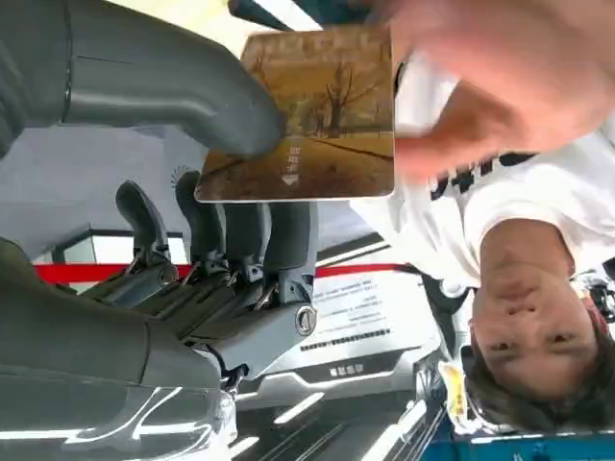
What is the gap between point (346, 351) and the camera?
6.849m

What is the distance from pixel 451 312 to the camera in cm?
161.6

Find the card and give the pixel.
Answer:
(304, 115)

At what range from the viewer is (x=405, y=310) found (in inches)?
255.63

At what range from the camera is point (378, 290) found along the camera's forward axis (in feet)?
21.855

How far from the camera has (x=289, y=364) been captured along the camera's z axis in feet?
23.775

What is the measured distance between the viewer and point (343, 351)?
6869 millimetres
